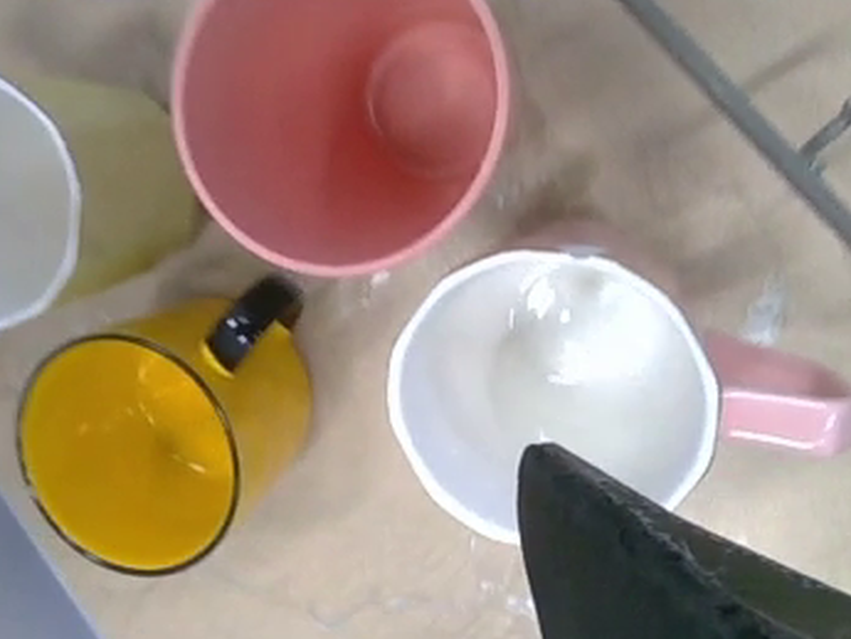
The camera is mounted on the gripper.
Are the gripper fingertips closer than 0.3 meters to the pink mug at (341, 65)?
yes

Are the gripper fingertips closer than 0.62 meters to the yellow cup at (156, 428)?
yes

